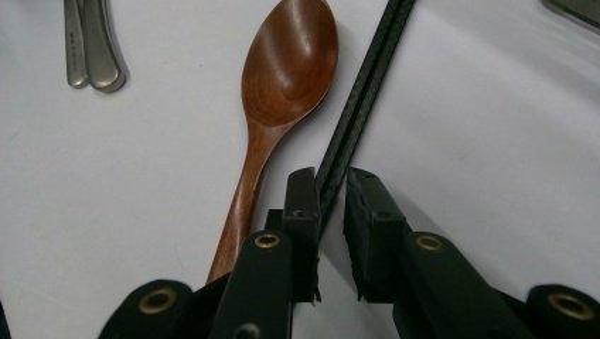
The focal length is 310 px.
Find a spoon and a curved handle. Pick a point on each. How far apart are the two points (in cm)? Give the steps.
Spoon: at (292, 54), depth ≈ 13.1 cm
Curved handle: at (105, 74), depth ≈ 16.2 cm
Offset in the image plane ≈ 10.0 cm
Depth offset = 16.2 − 13.1 = 3.1 cm
Distance = √(offset in the image plane² + depth offset²) = √(10.0² + 3.1²) = 10.5 cm
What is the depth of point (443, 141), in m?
0.120
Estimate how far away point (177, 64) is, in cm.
16.2
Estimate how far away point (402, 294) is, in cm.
6.6
